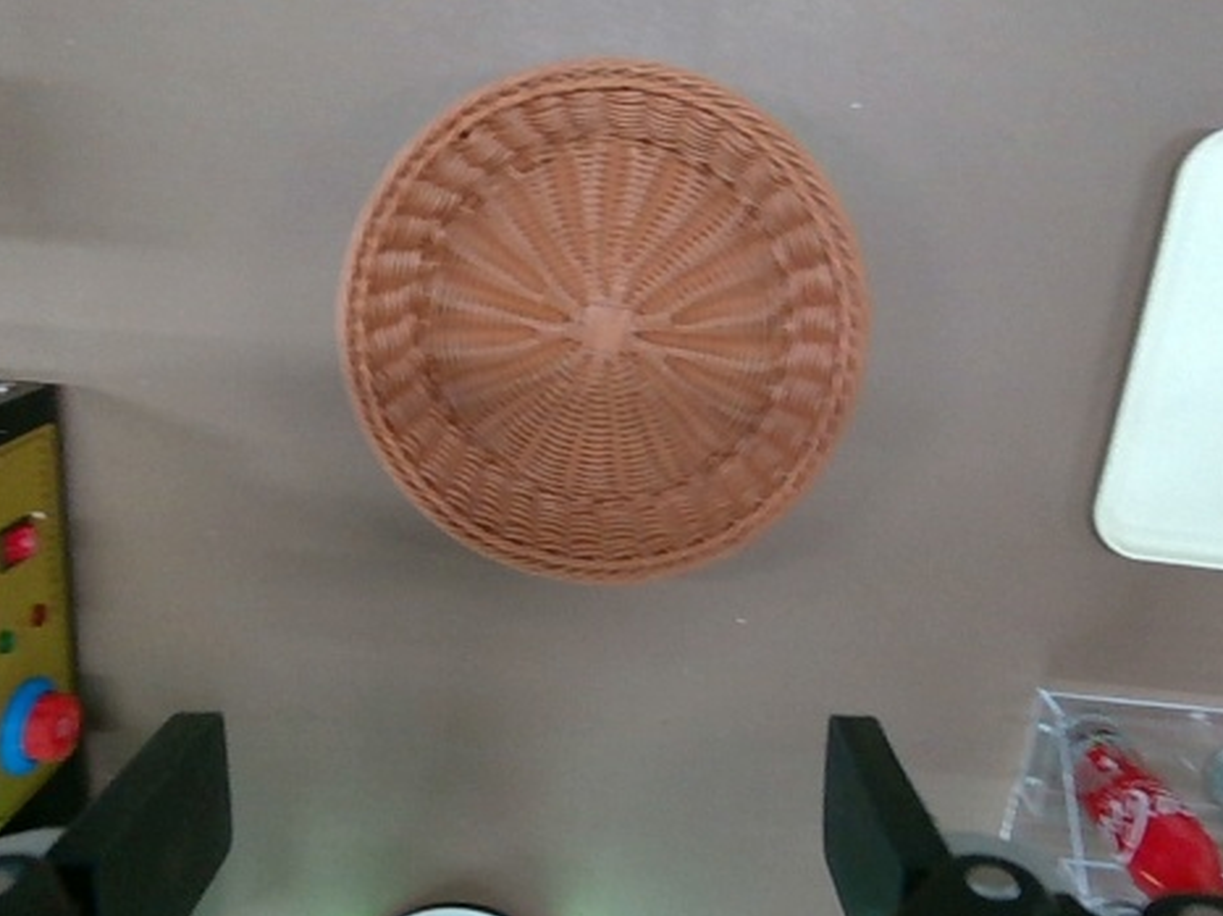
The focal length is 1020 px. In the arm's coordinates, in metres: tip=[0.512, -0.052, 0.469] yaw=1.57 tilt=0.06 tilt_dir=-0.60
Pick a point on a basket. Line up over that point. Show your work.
Basket: pixel (607, 287)
Going straight down, the gripper lands at: (612, 329)
Error right in the image ~ -0.002 m
Error up in the image ~ 0.025 m
Image right, in the arm's axes = (cos(yaw), sin(yaw)) = (cos(1.57), sin(1.57)) = (0.001, 1.000)
Image up, in the arm's axes = (-sin(yaw), cos(yaw)) = (-1.000, 0.001)
Move = error right * image right + error up * image up = -0.002 * (0.001, 1.000) + 0.025 * (-1.000, 0.001) = (-0.025, -0.002) m
Goal = tip + move = (0.512, -0.052) + (-0.025, -0.002) = (0.487, -0.054) m
Distance to move = sqrt((-0.025)**2 + (-0.002)**2) = 0.025 m
Lined up already (within 0.02 m)? 0.025 >= 0.02, so no
